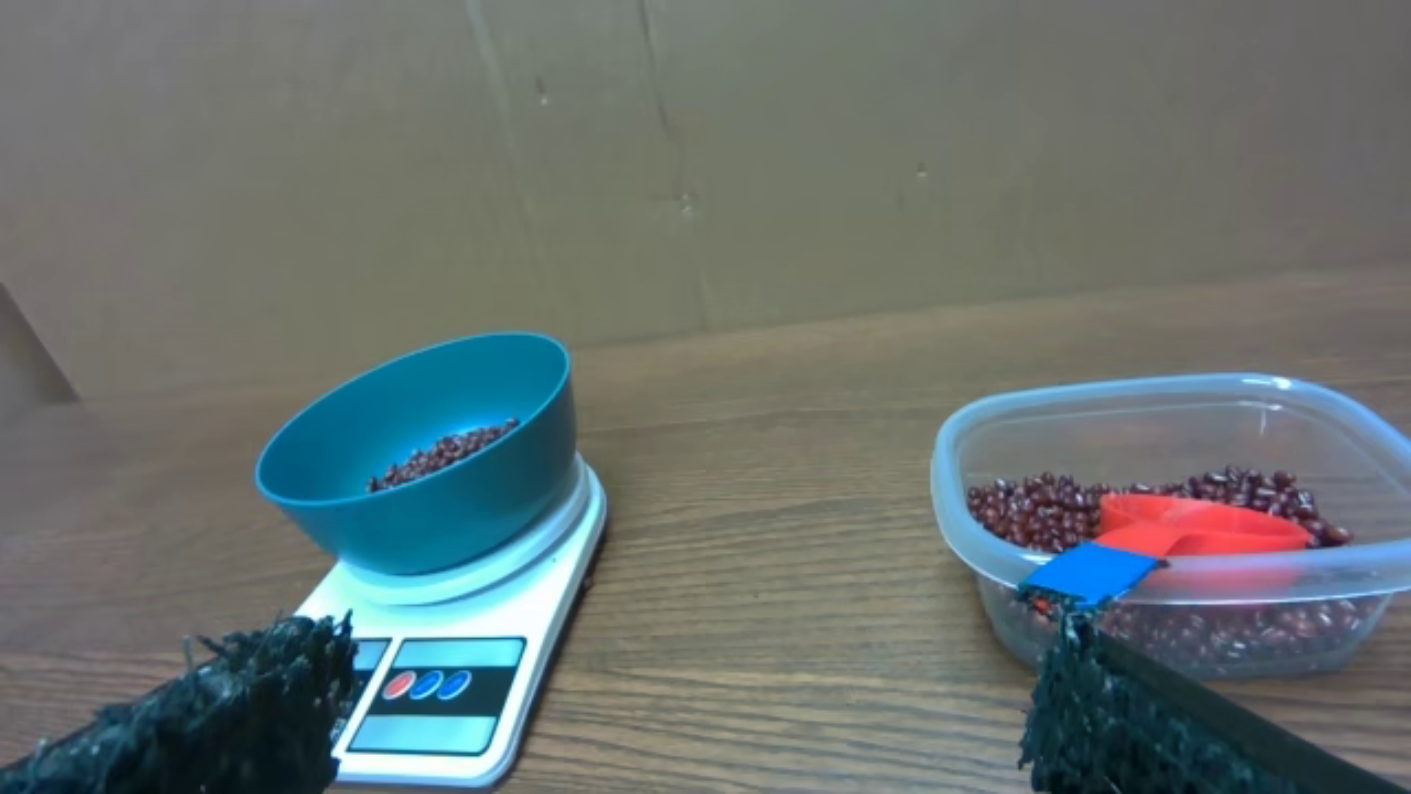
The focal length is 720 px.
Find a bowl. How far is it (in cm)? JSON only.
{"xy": [413, 528], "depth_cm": 32.4}
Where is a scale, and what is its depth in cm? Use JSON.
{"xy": [457, 629], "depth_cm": 34.0}
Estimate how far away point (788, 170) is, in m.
0.568
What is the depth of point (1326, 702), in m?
0.247
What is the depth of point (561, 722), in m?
0.309
